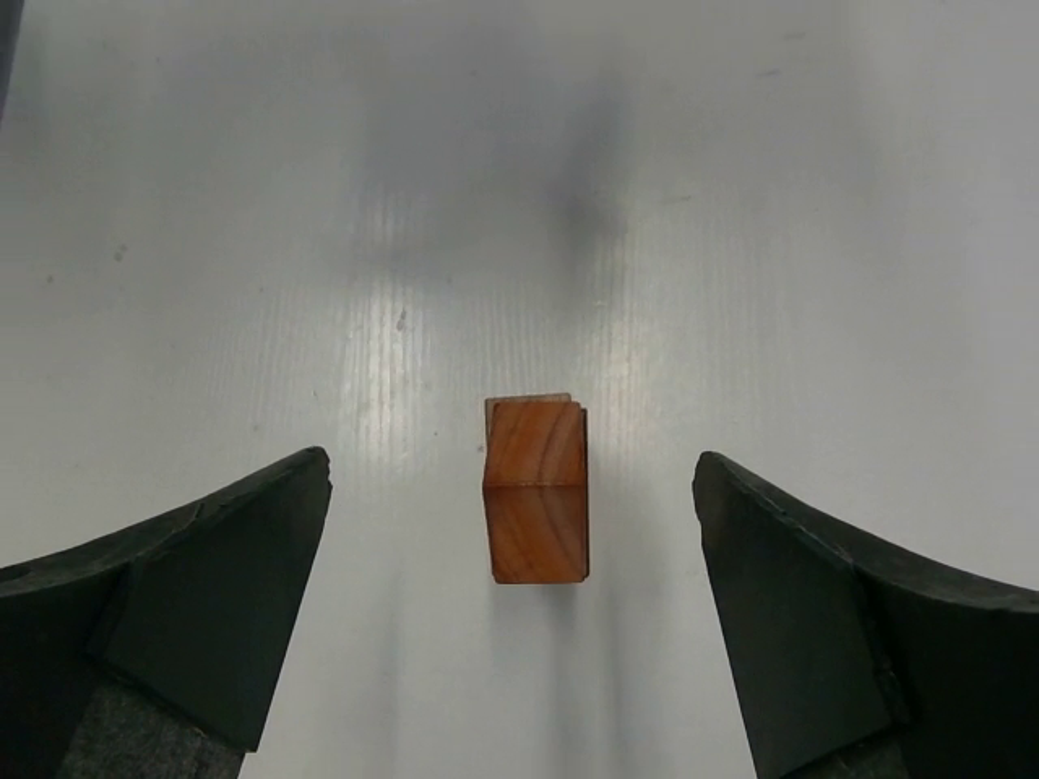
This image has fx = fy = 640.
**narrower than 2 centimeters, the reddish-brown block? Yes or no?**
no

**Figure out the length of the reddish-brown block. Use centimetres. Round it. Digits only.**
6

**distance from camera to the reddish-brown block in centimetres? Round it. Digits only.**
20

